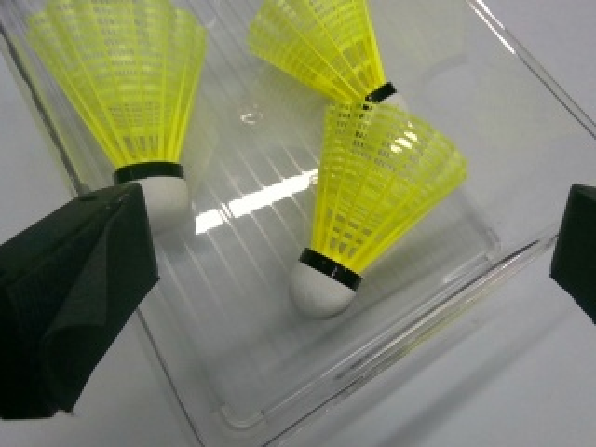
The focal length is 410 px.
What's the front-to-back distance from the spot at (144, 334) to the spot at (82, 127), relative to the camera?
3.2 centimeters

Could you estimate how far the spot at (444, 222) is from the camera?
19.7 centimeters

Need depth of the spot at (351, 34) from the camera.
18.2 centimeters

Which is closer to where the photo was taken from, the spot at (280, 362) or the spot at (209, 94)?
The spot at (280, 362)

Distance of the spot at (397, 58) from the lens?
23.7 centimeters

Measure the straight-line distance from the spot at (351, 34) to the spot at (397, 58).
6.7 centimeters

